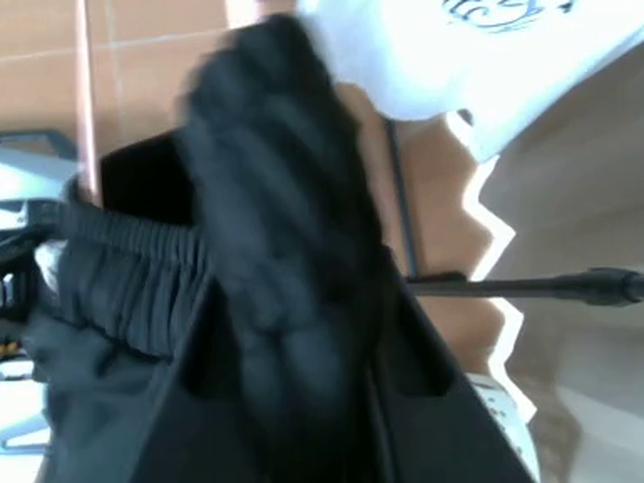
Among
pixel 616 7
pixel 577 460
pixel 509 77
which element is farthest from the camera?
pixel 577 460

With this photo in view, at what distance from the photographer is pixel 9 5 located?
3.822ft

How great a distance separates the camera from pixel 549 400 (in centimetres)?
112.5

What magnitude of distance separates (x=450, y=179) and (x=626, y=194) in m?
0.45

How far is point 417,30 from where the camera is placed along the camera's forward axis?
2.400 ft

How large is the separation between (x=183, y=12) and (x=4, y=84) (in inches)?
17.63

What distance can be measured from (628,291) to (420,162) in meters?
0.86

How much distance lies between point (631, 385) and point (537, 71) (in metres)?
0.51

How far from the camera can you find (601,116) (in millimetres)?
818

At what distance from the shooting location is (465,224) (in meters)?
1.28

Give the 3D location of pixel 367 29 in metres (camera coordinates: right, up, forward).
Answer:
(0.059, 0.293, 0.767)

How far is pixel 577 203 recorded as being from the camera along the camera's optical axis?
977mm

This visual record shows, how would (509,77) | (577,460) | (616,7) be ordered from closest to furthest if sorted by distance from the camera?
(616,7), (509,77), (577,460)

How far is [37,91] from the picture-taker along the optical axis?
1174mm

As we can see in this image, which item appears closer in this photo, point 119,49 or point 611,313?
point 611,313

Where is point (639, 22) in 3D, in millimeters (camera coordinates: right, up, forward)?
(321, 224, 602)

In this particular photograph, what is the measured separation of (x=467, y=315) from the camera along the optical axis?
1.27 m

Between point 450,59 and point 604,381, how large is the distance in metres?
0.59

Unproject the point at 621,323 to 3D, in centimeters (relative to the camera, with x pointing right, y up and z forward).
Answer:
(47.3, -13.1, 93.1)

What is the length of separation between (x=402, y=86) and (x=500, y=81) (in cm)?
14.3

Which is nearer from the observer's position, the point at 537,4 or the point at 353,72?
the point at 537,4

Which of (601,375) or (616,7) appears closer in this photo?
(616,7)

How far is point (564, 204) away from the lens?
1.01 m
